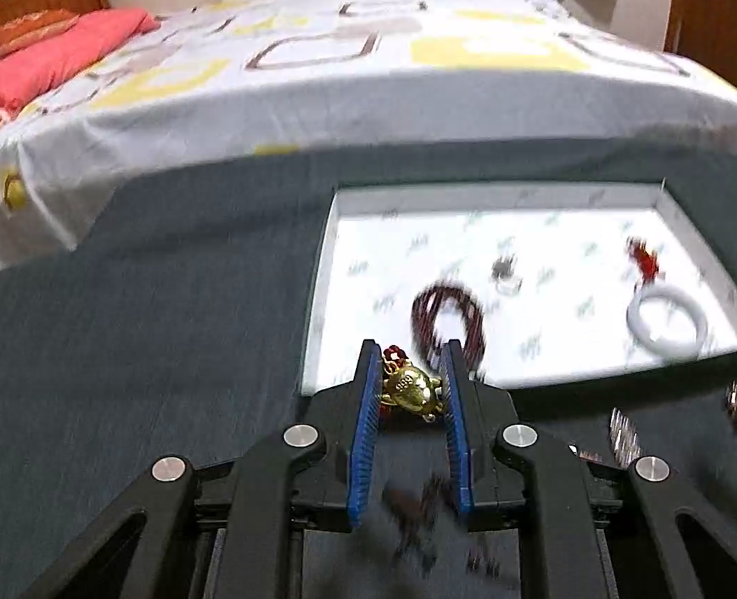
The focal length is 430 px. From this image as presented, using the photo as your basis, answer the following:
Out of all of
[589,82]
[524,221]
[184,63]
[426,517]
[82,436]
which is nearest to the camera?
[426,517]

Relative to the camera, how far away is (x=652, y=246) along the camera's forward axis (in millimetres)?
323

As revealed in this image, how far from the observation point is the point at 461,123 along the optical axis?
509 millimetres

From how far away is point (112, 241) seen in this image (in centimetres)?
41.9

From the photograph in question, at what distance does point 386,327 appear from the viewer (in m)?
0.295

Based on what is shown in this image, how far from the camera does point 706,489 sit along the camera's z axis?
0.180 metres

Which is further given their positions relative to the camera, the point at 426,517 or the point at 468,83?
the point at 468,83

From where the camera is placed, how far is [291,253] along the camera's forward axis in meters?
0.365

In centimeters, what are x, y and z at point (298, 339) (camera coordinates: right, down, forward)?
(-4.8, 2.8, 29.6)

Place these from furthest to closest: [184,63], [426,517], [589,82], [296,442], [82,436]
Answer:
[184,63]
[589,82]
[82,436]
[426,517]
[296,442]

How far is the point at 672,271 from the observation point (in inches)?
11.85

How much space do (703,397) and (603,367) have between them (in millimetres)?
80

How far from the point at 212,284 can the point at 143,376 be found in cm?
9.9

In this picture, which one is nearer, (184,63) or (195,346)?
(195,346)

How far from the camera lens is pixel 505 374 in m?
0.260

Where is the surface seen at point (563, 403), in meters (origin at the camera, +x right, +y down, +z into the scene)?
(0.114, 0.065, 0.234)

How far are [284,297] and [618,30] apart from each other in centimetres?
212.8

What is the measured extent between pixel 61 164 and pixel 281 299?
553 mm

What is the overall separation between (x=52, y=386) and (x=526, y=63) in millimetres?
639

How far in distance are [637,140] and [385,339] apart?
1.587 feet

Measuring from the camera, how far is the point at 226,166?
0.512 meters

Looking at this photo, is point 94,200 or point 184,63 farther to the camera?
point 184,63

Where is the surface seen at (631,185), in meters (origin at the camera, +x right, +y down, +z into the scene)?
(0.250, -0.104, 0.346)
